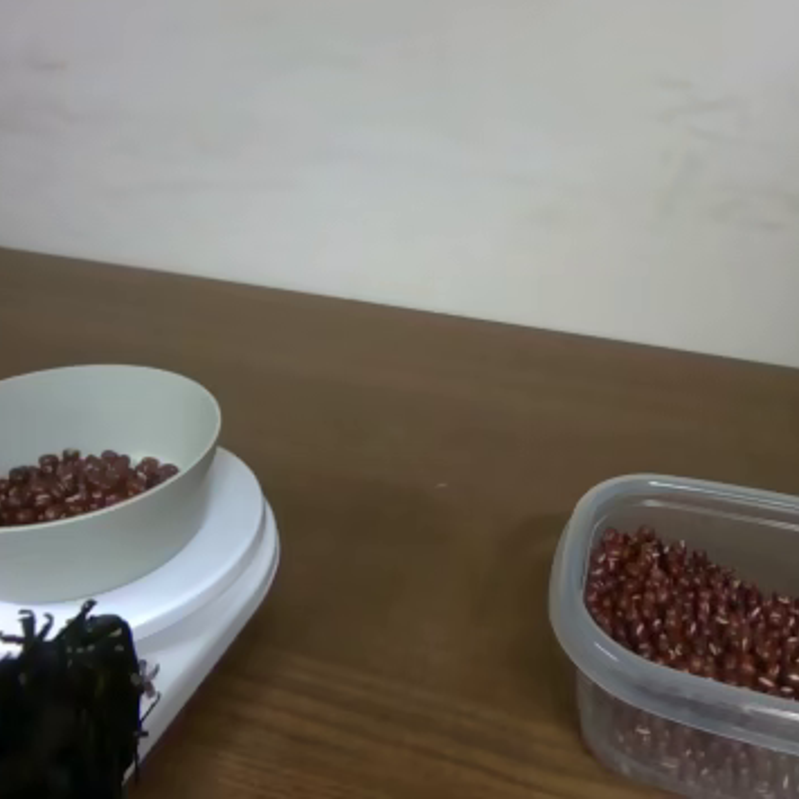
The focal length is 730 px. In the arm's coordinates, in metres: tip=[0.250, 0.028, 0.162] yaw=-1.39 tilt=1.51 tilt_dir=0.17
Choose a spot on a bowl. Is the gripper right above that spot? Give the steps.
Bowl: at (138, 413)
Going straight down, the gripper lands: below the image
Gap right in the image ≈ -0.163 m
Gap up in the image ≈ 0.229 m
Image right, in the arm's axes = (cos(yaw), sin(yaw)) = (cos(-1.39), sin(-1.39)) = (0.180, -0.984)
Image up, in the arm's axes = (-sin(yaw), cos(yaw)) = (0.984, 0.180)
Move = gap right × image right + gap up × image up = -0.163 × (0.180, -0.984) + 0.229 × (0.984, 0.180) = (0.196, 0.202) m
Target = tip + move = (0.250, 0.028) + (0.196, 0.202) = (0.446, 0.230) m
Length of the move = √(0.196² + 0.202²) = 0.281 m
Lined up (within 0.02 m)? 0.281 ≥ 0.02, so no
